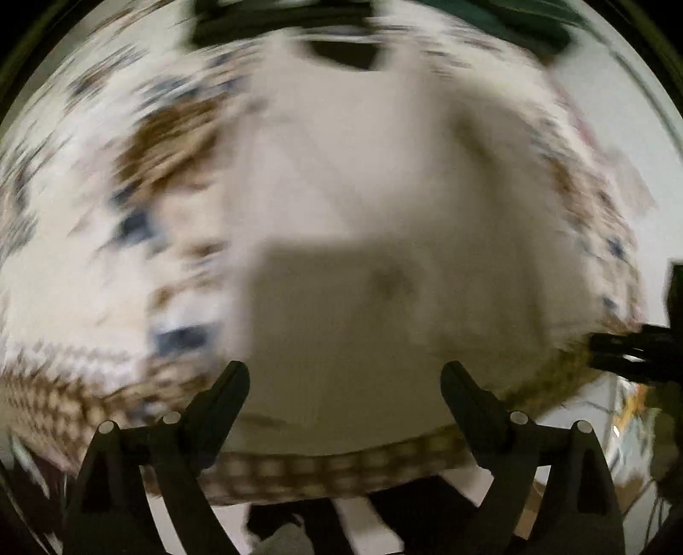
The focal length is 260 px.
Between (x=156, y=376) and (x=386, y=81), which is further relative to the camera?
(x=386, y=81)

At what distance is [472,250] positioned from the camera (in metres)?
0.23

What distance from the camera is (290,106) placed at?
0.21 metres

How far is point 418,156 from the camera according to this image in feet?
0.74

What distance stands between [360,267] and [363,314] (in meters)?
0.04

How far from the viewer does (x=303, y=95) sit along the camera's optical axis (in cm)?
21.7

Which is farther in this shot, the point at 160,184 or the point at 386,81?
the point at 386,81

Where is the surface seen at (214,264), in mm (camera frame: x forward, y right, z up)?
(183, -99, 17)

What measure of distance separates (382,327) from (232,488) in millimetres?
191

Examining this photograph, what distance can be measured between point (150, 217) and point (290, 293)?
0.14 m

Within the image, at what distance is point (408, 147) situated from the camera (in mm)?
227

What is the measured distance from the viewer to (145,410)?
154 mm

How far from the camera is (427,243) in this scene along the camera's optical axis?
0.22 meters

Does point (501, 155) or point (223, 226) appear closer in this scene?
point (223, 226)

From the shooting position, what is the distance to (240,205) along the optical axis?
191 millimetres

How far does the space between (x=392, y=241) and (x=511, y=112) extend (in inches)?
13.34

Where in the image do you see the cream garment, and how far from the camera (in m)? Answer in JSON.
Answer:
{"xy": [363, 214], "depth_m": 0.209}

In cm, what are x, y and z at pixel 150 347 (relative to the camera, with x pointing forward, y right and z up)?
(16.4, -15.5, -4.8)
